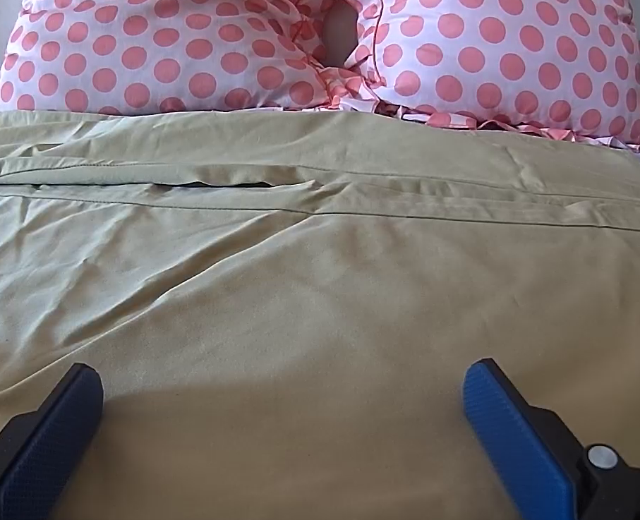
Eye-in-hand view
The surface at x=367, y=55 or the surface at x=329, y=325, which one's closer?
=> surface at x=329, y=325
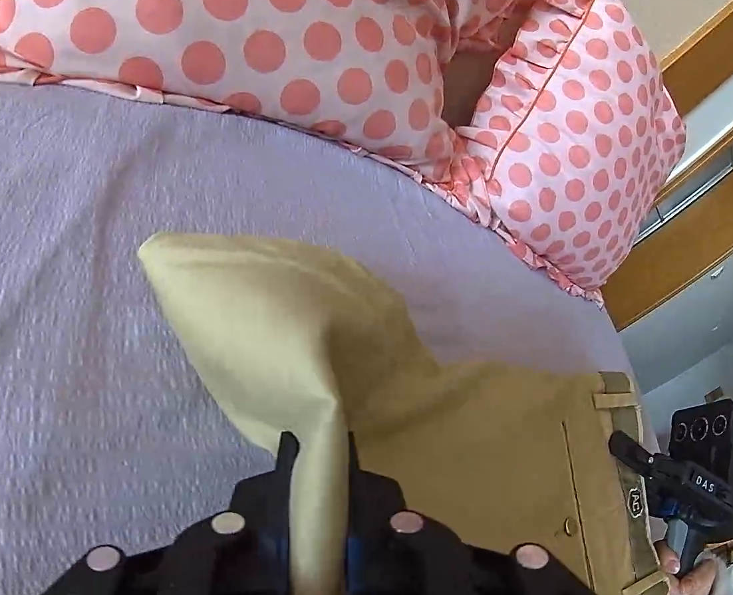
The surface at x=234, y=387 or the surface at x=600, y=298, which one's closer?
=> surface at x=234, y=387
